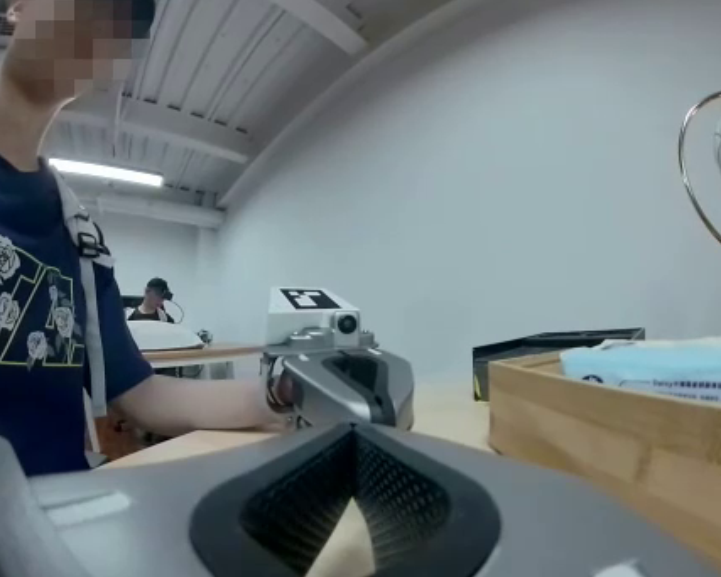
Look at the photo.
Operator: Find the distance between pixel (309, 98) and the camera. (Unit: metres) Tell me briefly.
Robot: Maybe 1.74 meters.
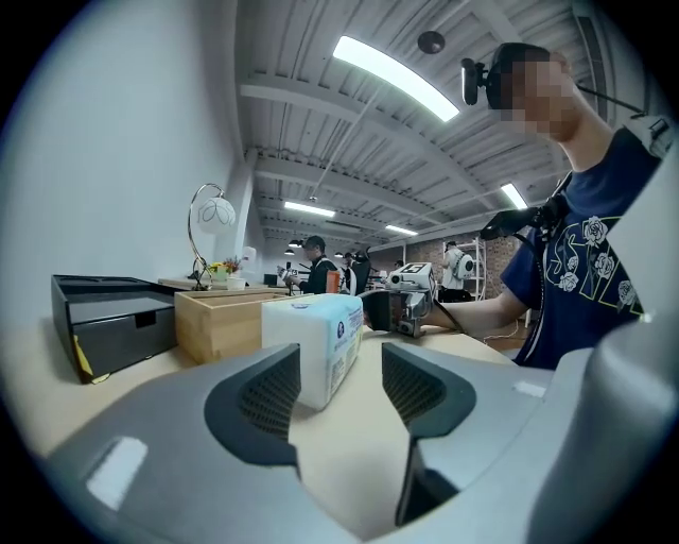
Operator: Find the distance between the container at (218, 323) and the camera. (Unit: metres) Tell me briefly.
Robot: Maybe 0.14 meters.
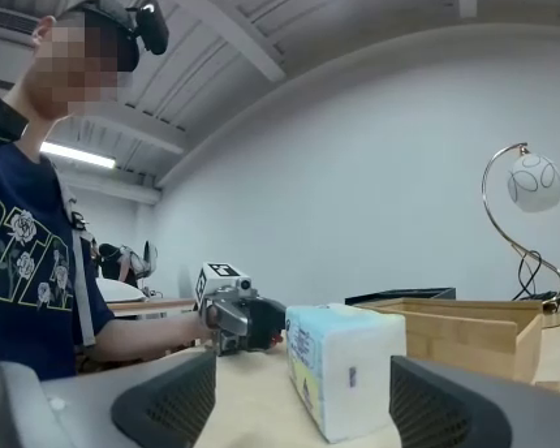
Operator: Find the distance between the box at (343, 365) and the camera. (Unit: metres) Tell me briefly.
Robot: Maybe 0.11 meters.
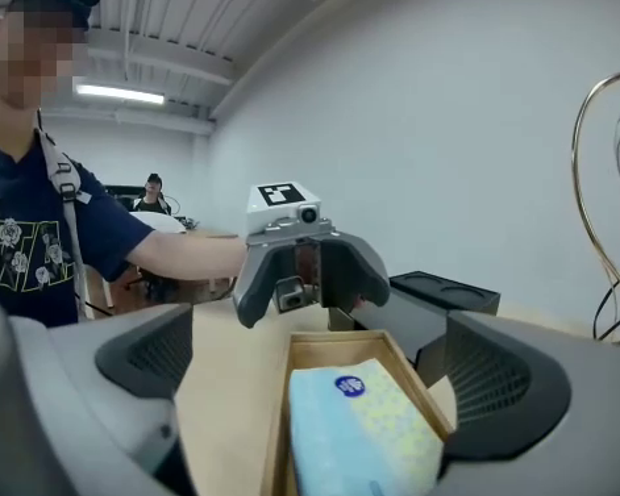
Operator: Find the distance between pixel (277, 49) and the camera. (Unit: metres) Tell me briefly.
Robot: Maybe 1.31 meters.
